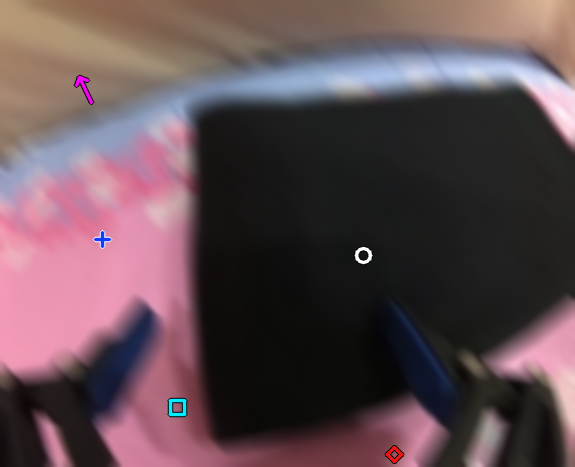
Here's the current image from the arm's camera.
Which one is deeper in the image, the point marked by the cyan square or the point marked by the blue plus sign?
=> The point marked by the blue plus sign is the farther one.
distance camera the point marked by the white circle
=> I'd estimate 14.2cm.
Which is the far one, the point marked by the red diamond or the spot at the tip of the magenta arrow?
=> It would be the spot at the tip of the magenta arrow.
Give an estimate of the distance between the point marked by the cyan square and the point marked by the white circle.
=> My estimate is 12.4cm.
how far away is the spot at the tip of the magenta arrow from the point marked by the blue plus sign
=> I'd say 23.3cm.
